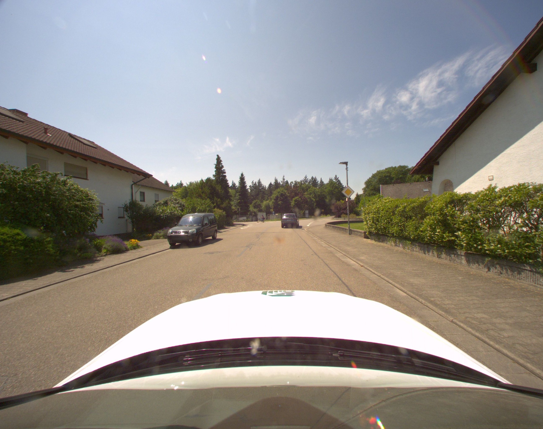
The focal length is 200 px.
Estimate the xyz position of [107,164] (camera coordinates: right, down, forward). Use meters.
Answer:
(-11.52, -3.31, 13.98)

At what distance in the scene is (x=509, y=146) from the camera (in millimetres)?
7512

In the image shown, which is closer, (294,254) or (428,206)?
(428,206)

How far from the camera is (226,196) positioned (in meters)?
36.1

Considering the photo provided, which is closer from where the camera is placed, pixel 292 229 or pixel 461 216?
pixel 461 216

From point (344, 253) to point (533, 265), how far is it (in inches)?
174

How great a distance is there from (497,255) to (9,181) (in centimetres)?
1350

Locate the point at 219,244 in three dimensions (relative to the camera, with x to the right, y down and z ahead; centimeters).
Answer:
(-301, 167, 1105)

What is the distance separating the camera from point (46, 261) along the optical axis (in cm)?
616

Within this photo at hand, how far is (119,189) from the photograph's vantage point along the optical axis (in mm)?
16576

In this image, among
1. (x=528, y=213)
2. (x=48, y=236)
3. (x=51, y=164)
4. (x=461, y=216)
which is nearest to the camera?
(x=528, y=213)

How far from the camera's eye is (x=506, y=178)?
25.2 feet

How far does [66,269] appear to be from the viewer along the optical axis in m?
6.26

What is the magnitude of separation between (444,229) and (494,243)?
1.37 metres

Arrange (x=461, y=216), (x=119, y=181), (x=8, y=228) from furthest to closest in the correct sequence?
(x=119, y=181) → (x=8, y=228) → (x=461, y=216)

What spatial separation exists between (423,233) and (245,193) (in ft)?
173

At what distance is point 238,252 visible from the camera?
8342 millimetres

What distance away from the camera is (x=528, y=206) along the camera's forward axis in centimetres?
366

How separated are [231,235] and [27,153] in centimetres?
1155

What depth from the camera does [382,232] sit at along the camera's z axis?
8.97 metres

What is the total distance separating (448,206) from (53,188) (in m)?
13.4

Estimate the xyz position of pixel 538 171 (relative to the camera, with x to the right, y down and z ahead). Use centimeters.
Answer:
(868, -138, 671)

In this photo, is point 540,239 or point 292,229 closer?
point 540,239
